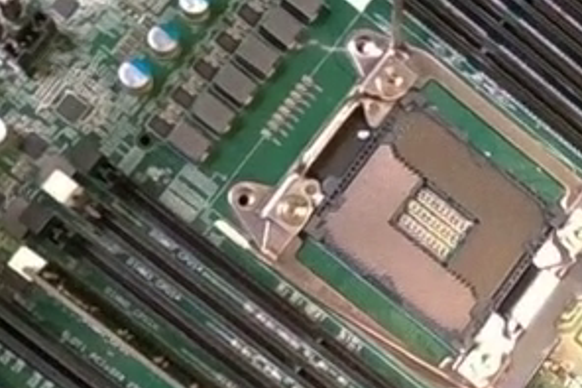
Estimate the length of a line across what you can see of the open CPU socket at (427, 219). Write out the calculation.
Actual span ≈ 8.5 cm
Endpoints: (318, 134), (555, 320)
Apparent span = √((555 − 318)² + (320 − 134)²) = 301 px
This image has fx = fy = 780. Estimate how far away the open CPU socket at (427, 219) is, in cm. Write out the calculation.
Distance = focal length × actual span / apparent span = 780 × 8.5 / 301 = 22.0 cm
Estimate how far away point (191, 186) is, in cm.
21.9
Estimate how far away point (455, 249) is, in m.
0.225
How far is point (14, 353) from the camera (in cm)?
20.5
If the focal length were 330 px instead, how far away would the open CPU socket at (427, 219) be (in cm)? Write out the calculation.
Distance = focal length × actual span / apparent span = 330 × 8.5 / 301 = 9.3 cm
